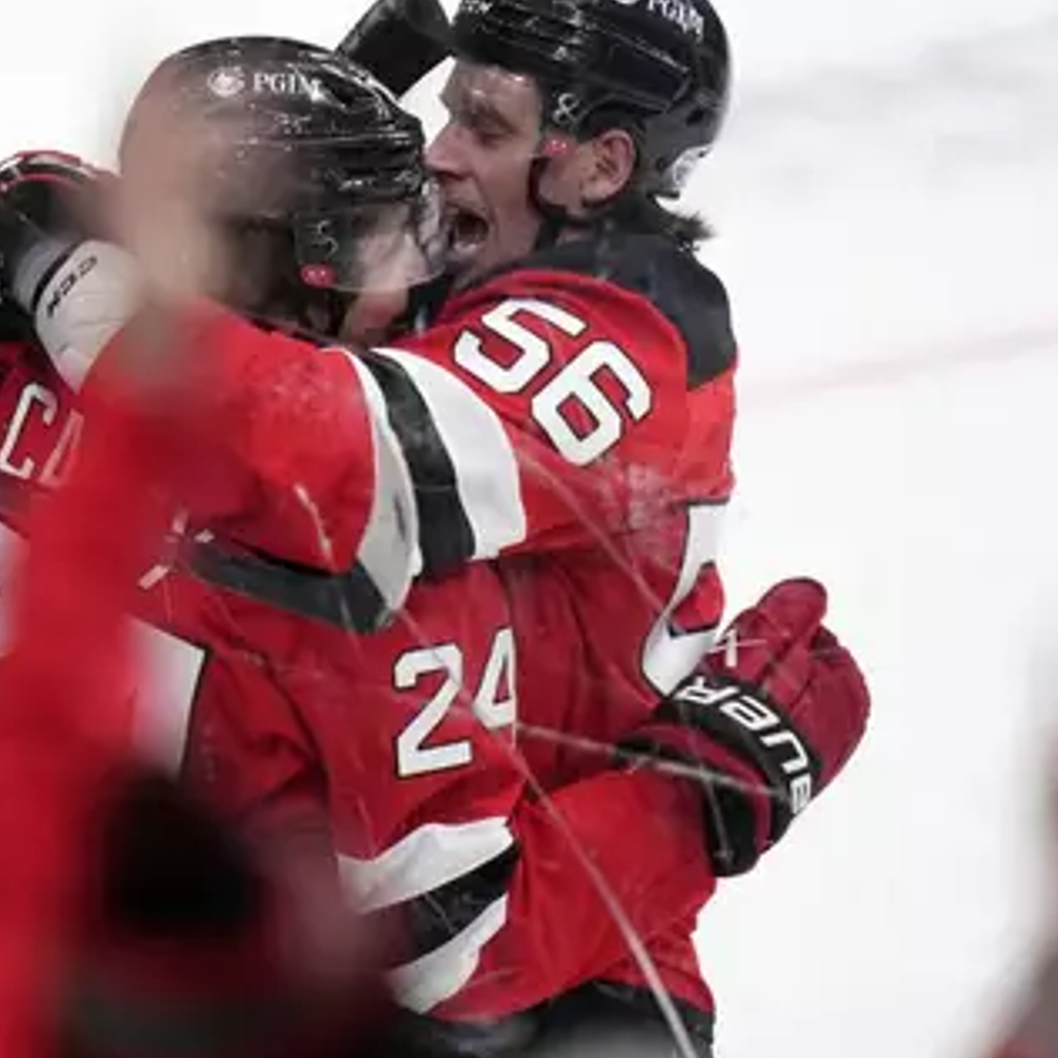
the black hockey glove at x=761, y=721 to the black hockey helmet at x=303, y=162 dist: 0.6m.
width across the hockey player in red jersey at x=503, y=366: 0.5m.
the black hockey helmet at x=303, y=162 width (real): 0.2m.
